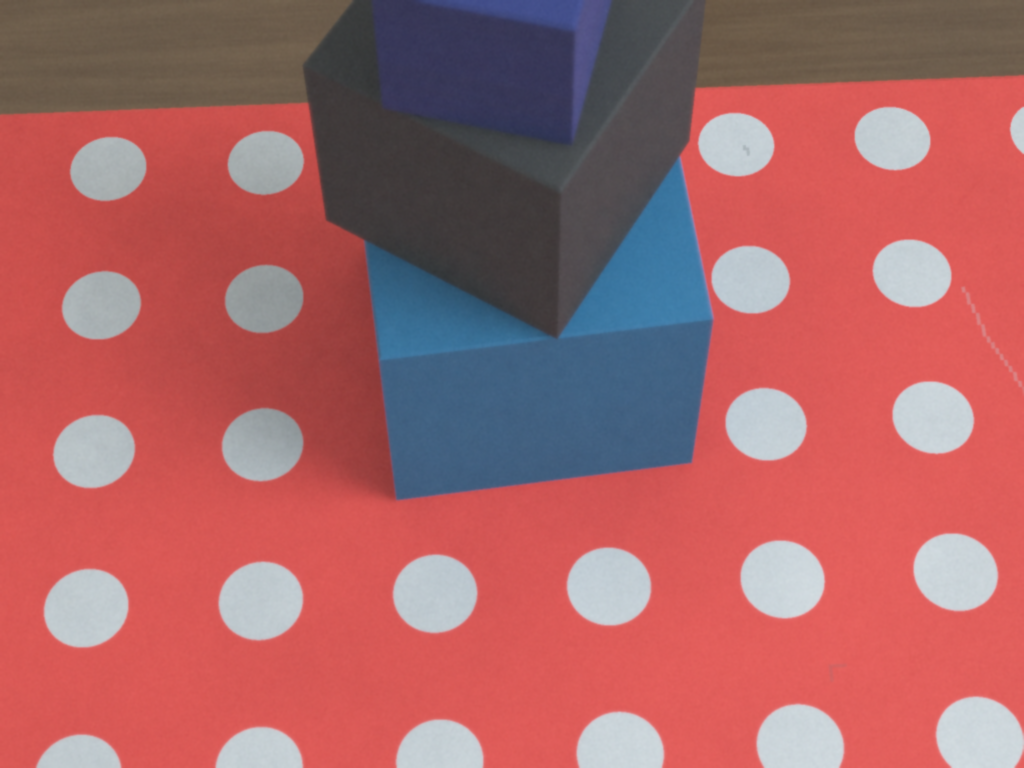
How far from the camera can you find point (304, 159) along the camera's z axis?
1.467 feet

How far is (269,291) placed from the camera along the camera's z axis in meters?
0.43

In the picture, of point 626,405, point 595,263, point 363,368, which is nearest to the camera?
point 595,263

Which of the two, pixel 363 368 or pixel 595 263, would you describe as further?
pixel 363 368

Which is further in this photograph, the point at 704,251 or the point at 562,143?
the point at 704,251

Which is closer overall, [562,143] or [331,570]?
[562,143]

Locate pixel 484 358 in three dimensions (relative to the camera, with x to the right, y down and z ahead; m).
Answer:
(-0.005, -0.004, 0.367)

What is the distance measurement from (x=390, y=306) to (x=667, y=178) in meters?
0.05

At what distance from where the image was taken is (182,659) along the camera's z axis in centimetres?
39.8

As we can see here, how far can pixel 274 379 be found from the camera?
42.4 centimetres

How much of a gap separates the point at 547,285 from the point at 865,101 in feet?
0.42

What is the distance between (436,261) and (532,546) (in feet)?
0.22

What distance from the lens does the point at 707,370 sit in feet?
1.39

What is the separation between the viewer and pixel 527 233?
0.34 meters

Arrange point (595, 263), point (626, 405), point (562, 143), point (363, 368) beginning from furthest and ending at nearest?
point (363, 368) > point (626, 405) > point (595, 263) > point (562, 143)

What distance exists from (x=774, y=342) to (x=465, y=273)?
87 millimetres

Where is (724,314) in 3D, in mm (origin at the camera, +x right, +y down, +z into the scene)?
(41, -13, 430)

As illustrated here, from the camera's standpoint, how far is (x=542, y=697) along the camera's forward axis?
1.292 feet

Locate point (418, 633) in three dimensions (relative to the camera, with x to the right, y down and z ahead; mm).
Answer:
(-17, 45, 400)

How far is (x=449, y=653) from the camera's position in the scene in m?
0.40

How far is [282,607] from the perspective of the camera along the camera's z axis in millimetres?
402

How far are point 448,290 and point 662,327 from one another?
1.41 inches

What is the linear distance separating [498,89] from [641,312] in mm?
61
